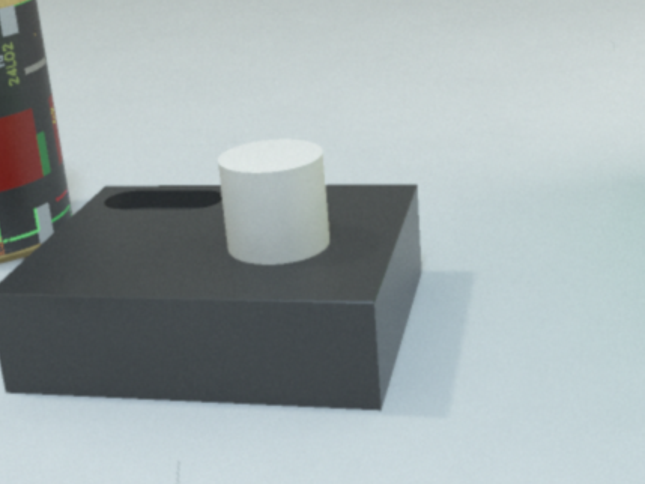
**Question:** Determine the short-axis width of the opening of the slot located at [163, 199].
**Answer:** 2 cm

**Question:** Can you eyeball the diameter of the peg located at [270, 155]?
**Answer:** 3 cm

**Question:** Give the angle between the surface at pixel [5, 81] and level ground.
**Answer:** 90°

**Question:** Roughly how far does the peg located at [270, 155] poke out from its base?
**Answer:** 3 cm

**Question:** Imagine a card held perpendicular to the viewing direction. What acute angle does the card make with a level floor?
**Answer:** 68°

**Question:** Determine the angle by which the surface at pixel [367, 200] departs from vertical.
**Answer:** 90°

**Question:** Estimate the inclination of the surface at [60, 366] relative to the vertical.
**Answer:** 0°

